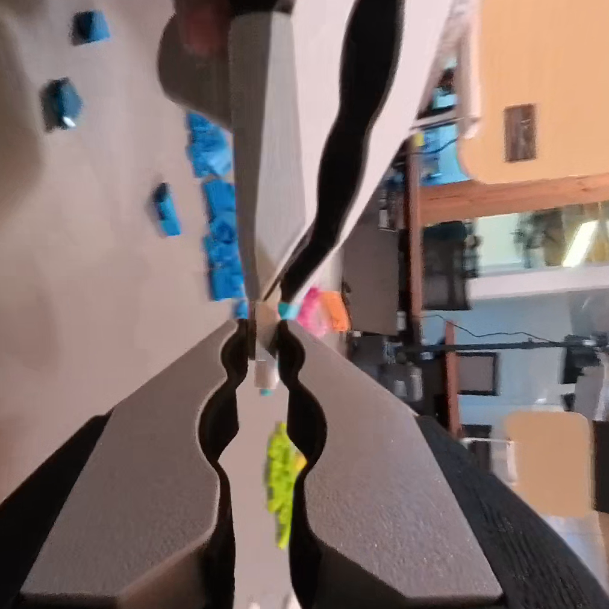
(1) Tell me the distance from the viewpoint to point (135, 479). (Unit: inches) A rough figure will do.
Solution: 3
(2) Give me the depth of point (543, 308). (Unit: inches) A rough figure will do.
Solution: 164
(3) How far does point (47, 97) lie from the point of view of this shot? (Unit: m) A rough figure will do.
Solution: 0.15
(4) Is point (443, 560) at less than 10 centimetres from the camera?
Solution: yes
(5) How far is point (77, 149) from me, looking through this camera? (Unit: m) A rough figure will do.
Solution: 0.16
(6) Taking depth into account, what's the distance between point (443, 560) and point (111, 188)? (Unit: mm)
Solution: 158
